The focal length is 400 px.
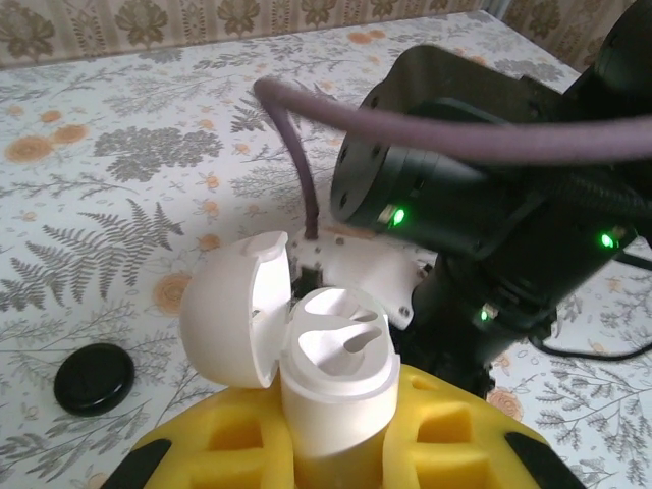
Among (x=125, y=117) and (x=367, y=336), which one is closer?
(x=367, y=336)

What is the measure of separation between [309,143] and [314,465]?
43.6 centimetres

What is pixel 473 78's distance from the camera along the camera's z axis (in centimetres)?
13.2

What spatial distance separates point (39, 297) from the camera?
0.310 meters

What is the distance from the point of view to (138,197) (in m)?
0.385

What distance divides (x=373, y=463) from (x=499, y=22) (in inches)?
36.37

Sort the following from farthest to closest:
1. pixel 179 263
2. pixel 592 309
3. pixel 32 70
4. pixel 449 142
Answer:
1. pixel 32 70
2. pixel 592 309
3. pixel 179 263
4. pixel 449 142

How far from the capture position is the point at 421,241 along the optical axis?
0.153 metres

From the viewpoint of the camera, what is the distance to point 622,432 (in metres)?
0.313

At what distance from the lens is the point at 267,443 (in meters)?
0.061

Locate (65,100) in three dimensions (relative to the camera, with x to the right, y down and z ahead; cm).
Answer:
(-30.7, -16.8, 45.7)

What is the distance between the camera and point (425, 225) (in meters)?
0.144

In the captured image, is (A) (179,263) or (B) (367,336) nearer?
(B) (367,336)

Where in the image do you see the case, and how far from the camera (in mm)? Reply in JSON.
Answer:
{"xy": [337, 381], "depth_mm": 61}

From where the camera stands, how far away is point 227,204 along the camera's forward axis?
1.301 ft

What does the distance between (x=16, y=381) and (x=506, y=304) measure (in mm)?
319

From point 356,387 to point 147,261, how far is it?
0.327 meters

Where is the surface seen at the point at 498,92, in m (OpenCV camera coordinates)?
(0.058, -0.052, 0.134)
